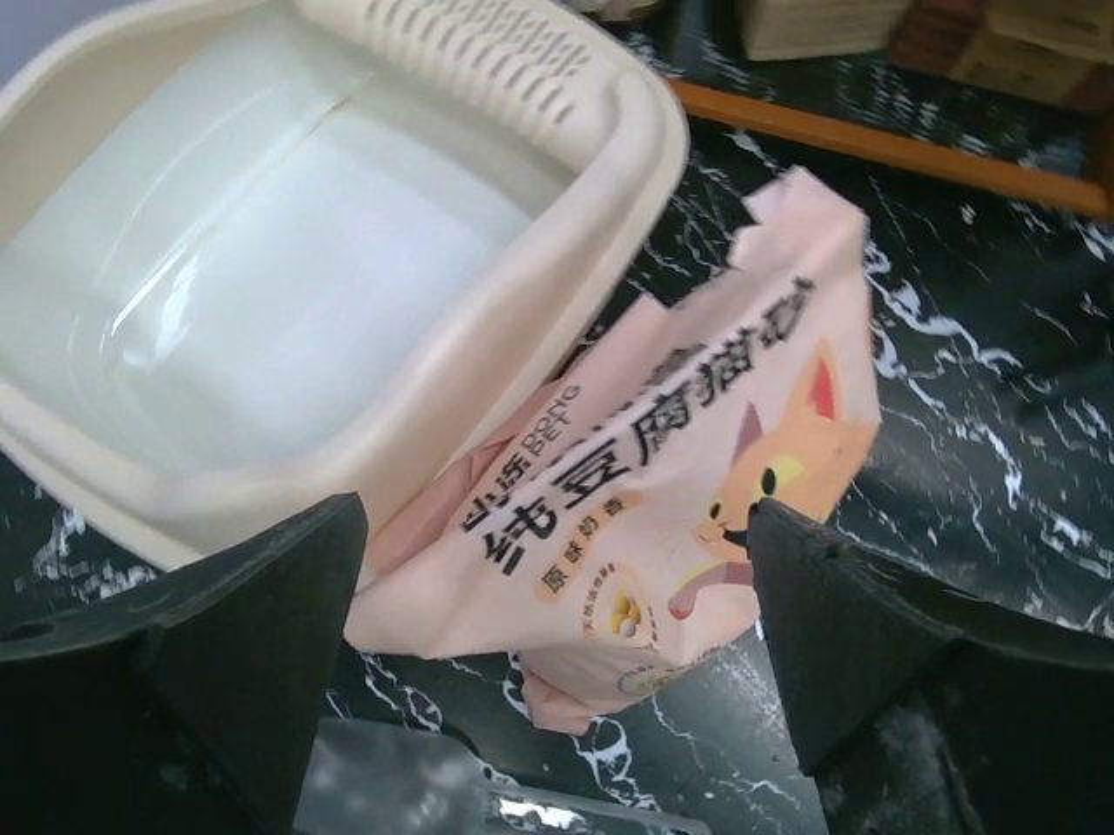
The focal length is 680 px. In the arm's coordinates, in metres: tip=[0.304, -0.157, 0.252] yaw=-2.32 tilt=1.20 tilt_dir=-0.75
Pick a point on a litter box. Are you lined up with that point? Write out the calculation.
Litter box: at (310, 233)
Where the gripper would land if lowered vertically: (550, 567)
Offset right in the picture ≈ -0.160 m
Offset up in the picture ≈ 0.228 m
Picture right, in the arm's axes = (cos(yaw), sin(yaw)) = (cos(-2.32), sin(-2.32)) = (-0.681, -0.732)
Picture up, in the arm's axes = (-sin(yaw), cos(yaw)) = (0.732, -0.681)
Move = offset right · picture right + offset up · picture up = -0.160 · (-0.681, -0.732) + 0.228 · (0.732, -0.681) = (0.276, -0.038) m
Target = tip + move = (0.304, -0.157) + (0.276, -0.038) = (0.580, -0.195) m
Distance to move = √(0.276² + (-0.038)²) = 0.279 m
Lined up (within 0.02 m)? 0.279 ≥ 0.02, so no
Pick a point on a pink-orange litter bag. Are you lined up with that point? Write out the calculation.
Pink-orange litter bag: at (578, 543)
Where the gripper would land if lowered vertically: (550, 567)
Offset right in the picture ≈ 0.010 m
Offset up in the picture ≈ 0.010 m
Picture right, in the arm's axes = (cos(yaw), sin(yaw)) = (cos(-2.32), sin(-2.32)) = (-0.681, -0.732)
Picture up, in the arm's axes = (-sin(yaw), cos(yaw)) = (0.732, -0.681)
Move = offset right · picture right + offset up · picture up = 0.010 · (-0.681, -0.732) + 0.010 · (0.732, -0.681) = (0.001, -0.014) m
Target = tip + move = (0.304, -0.157) + (0.001, -0.014) = (0.305, -0.171) m
Distance to move = √(0.001² + (-0.014)²) = 0.014 m
Lined up (within 0.02 m)? 0.014 < 0.02, so yes
